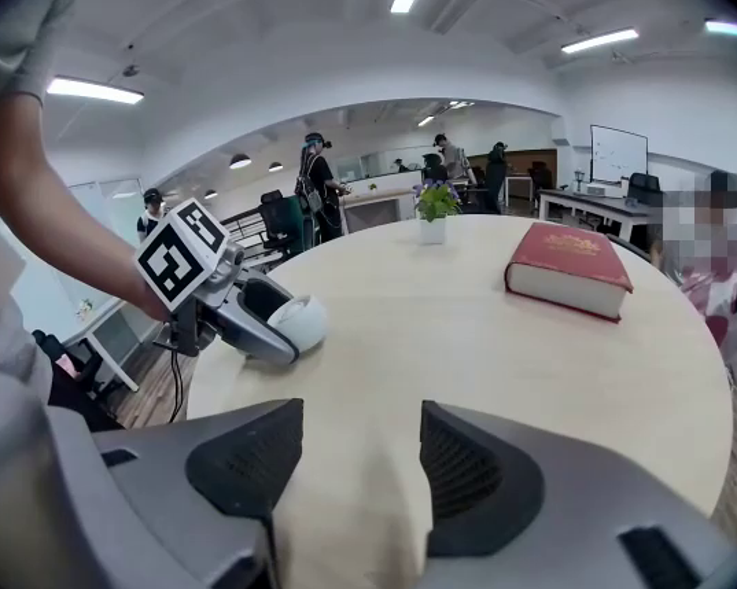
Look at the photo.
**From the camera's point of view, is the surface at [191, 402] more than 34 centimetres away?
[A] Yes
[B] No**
[B]

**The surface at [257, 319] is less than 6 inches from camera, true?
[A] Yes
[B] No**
[B]

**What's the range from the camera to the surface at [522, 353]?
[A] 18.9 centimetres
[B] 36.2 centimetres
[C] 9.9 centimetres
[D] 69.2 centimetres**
[A]

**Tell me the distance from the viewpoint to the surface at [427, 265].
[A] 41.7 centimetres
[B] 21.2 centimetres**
[A]

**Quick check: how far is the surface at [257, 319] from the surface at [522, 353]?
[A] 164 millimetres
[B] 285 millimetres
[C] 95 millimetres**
[B]

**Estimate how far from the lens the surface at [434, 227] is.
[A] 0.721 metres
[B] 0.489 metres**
[B]

